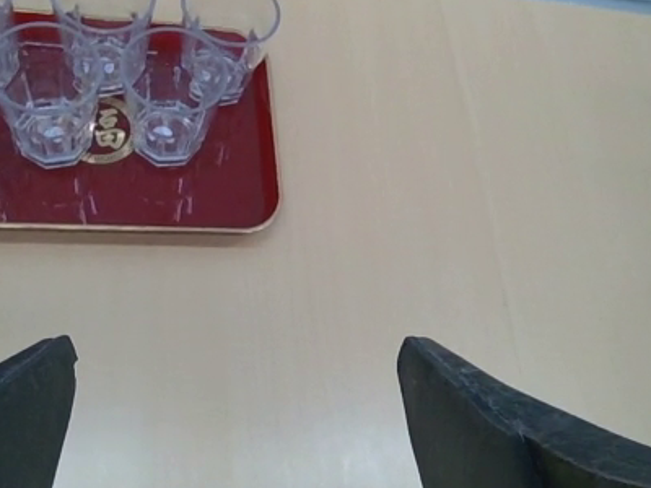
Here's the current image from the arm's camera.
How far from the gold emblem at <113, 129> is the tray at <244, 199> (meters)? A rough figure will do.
0.10 meters
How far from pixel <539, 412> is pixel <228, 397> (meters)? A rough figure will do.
0.29 meters
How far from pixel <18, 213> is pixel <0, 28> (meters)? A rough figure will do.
0.12 meters
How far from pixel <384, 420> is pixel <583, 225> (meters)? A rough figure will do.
0.24 meters
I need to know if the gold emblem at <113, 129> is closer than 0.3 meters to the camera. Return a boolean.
False
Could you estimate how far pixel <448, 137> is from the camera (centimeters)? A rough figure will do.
51 centimeters
